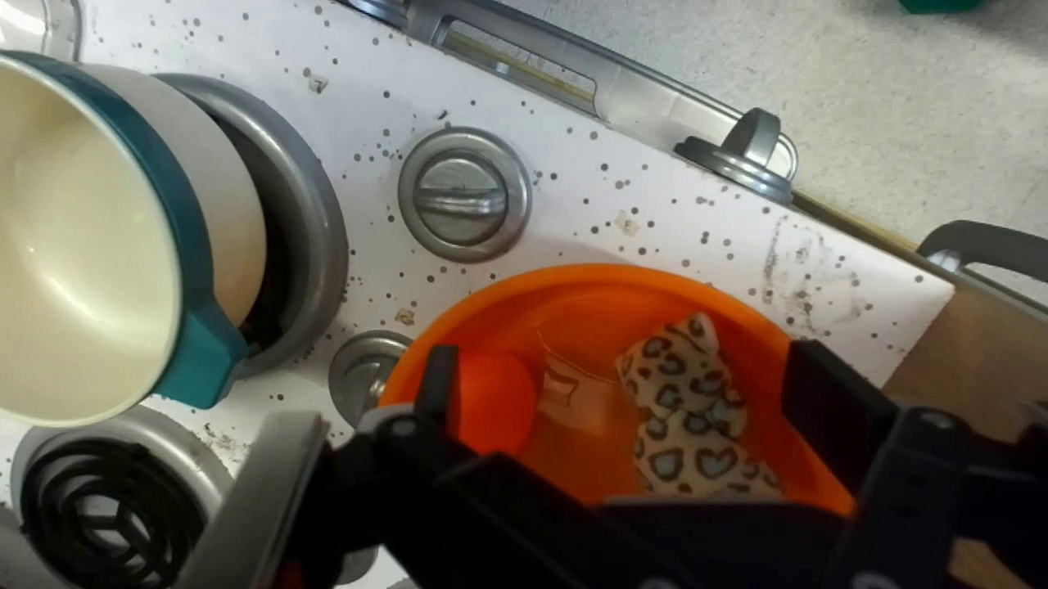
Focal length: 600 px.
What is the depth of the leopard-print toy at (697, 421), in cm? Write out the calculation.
True span ≈ 4.0 cm
Edges: (634, 448), (745, 401)
Span in pixels = √((745 - 634)² + (448 - 401)²) = 121 px
Depth = focal length · true span / span in pixels = 600 · 4.0 / 121 = 19.8 cm
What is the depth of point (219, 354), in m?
0.194
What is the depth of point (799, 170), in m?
0.754
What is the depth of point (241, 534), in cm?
8.4
